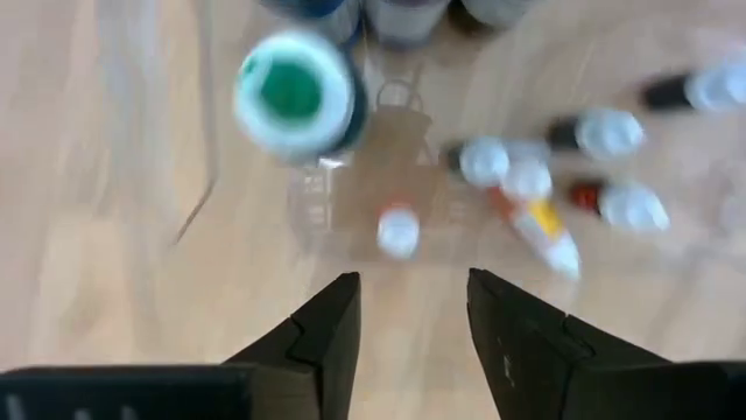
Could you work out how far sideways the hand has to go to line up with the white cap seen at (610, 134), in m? Maybe 0.079m right.
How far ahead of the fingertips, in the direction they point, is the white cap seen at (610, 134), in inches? 1.9in forward.
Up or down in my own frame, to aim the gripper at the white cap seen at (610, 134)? It's up.
